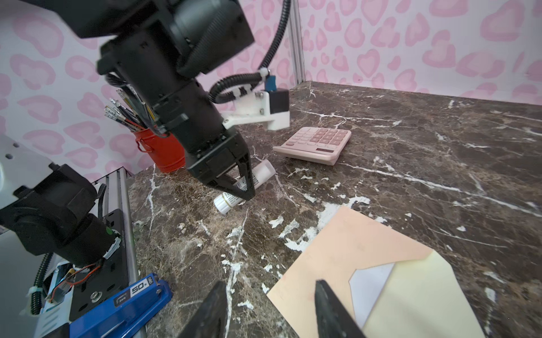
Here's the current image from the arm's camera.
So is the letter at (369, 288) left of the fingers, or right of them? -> Right, that's it.
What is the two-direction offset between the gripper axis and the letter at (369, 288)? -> Go 10.8 centimeters right and 10.9 centimeters down.
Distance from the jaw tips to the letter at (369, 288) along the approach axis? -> 6.5 centimeters or so.
